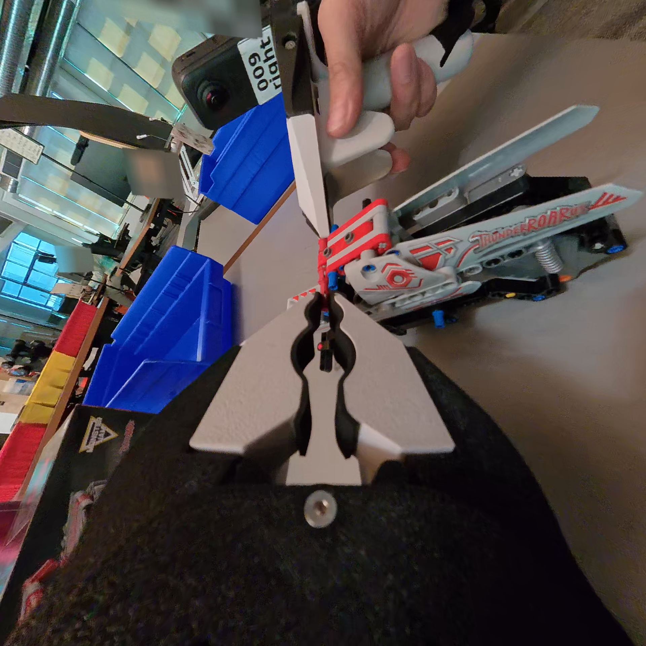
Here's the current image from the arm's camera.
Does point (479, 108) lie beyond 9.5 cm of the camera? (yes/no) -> Yes.
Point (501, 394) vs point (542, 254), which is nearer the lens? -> point (542, 254)
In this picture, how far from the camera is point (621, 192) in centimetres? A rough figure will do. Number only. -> 10
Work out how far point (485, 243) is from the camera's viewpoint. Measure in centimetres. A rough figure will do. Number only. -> 11
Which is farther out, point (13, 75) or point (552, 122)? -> point (13, 75)
